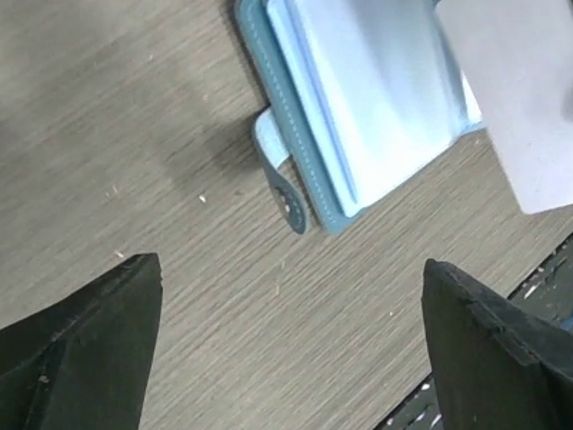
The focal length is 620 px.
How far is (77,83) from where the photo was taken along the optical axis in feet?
0.614

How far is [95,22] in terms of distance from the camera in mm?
184

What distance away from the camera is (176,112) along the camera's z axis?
0.681 ft

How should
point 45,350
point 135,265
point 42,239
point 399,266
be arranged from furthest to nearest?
point 399,266 → point 42,239 → point 135,265 → point 45,350

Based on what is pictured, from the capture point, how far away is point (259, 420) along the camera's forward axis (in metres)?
0.279

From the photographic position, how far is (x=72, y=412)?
0.093 m

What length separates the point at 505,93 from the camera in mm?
190

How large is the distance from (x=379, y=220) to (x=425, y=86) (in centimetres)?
6.4

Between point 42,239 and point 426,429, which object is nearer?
point 42,239

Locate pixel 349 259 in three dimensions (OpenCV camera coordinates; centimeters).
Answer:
(2.8, 2.0, 27.6)

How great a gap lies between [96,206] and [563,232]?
0.925ft

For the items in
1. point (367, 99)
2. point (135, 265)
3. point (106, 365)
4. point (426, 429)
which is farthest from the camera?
point (426, 429)

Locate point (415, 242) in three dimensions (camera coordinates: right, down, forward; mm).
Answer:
(62, 13, 296)

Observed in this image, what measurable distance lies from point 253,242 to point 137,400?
4.70 inches

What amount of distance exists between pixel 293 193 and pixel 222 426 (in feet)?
0.348

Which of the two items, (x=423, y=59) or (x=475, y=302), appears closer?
(x=475, y=302)

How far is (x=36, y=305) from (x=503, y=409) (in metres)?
0.161

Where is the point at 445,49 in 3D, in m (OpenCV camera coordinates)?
(0.065, -0.068, 0.249)

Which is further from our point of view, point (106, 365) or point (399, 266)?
point (399, 266)

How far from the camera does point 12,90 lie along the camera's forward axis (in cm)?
17.8

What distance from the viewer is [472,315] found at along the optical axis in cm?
10.5

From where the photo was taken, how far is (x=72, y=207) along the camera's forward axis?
0.654ft

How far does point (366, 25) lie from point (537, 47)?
0.067 metres
